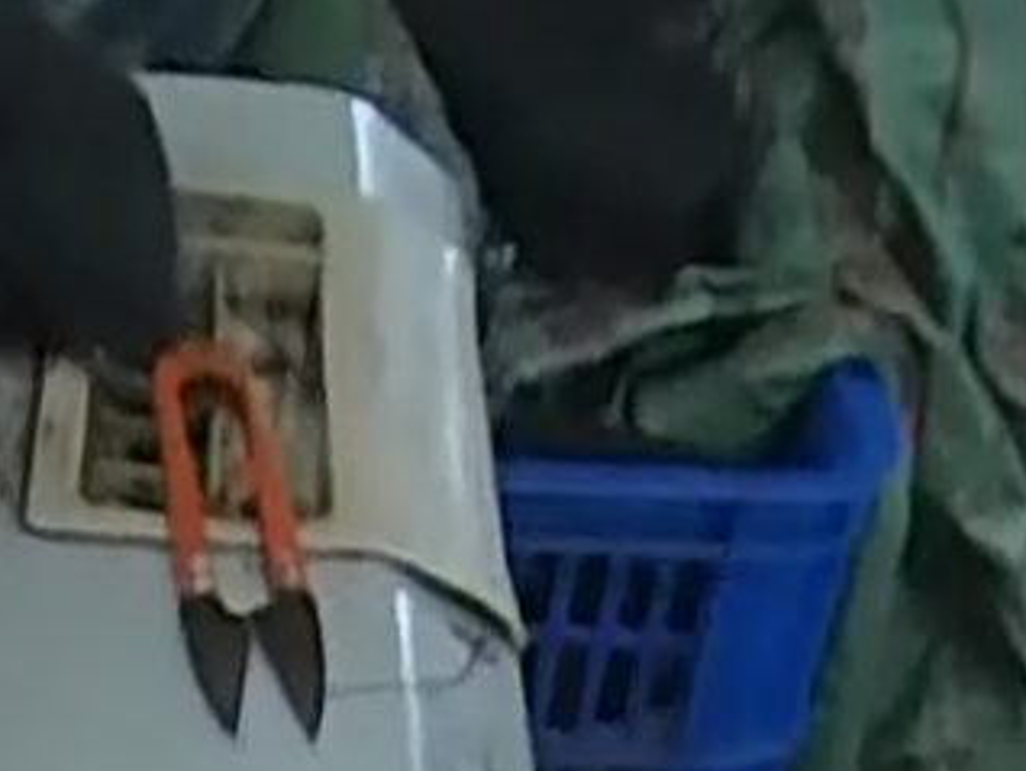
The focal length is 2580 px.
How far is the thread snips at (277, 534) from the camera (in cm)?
52.5
